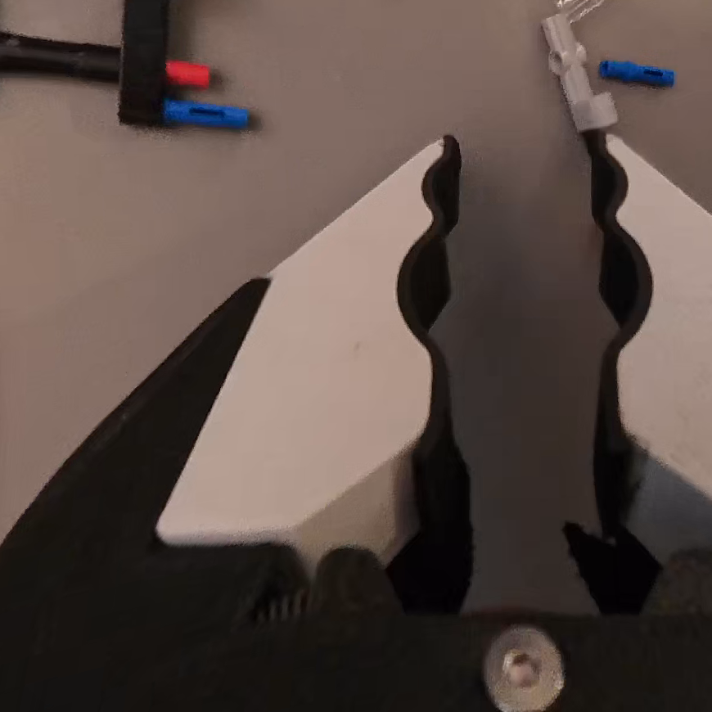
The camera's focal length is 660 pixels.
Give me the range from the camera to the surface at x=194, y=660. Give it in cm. 6.1 centimeters
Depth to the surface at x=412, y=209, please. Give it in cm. 10.7 centimeters
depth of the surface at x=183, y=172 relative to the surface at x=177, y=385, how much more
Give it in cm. 6.4 centimeters
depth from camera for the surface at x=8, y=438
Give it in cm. 15.9 centimeters
